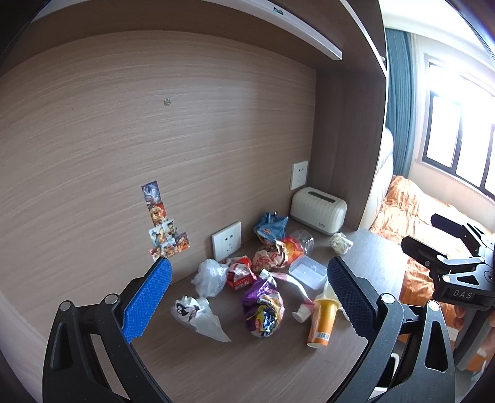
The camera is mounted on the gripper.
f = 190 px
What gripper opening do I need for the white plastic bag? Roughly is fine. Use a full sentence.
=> Measured across, the white plastic bag comes to 6 cm.
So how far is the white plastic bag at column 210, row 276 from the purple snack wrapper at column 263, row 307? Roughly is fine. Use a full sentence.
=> As the crow flies, the white plastic bag to the purple snack wrapper is 11 cm.
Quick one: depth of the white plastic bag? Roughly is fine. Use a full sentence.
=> The distance between the lens and the white plastic bag is 33 cm.
